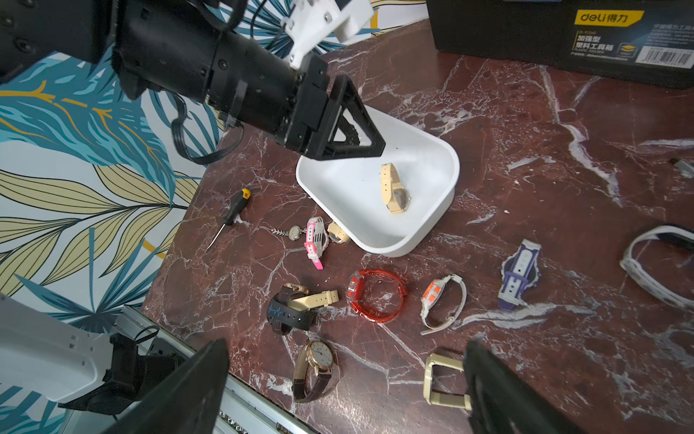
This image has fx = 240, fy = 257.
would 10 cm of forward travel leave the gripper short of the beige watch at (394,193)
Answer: Yes.
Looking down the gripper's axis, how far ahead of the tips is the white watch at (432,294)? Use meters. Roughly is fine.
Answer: Counting only the direction the gripper points, the white watch at (432,294) is ahead of the jaw tips by 0.15 m.
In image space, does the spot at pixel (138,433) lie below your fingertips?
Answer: Yes.
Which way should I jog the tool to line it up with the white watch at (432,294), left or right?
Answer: To grasp the white watch at (432,294), the jaws have to slide right.
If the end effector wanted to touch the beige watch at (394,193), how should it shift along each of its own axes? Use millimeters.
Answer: In the gripper frame, the offset from the fingertips to the beige watch at (394,193) is 72 mm right, 42 mm down and 255 mm forward.
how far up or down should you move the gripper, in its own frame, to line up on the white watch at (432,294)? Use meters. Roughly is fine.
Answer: The gripper's vertical error to the white watch at (432,294), expressed in its own frame, is 0.11 m down.
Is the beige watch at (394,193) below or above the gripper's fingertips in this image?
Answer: The beige watch at (394,193) appears above the gripper's fingertips in the image.
